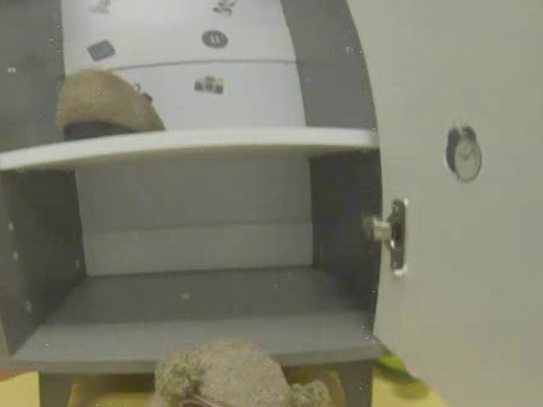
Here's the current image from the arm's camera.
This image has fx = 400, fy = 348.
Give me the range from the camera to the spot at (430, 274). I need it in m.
0.273 m

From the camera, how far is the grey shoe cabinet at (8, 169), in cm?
32.1 cm

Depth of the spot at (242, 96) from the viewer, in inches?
23.1 in

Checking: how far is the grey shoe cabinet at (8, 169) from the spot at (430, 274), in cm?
38.0 cm

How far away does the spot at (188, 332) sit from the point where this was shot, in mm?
359 mm

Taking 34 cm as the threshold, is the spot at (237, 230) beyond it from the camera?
yep

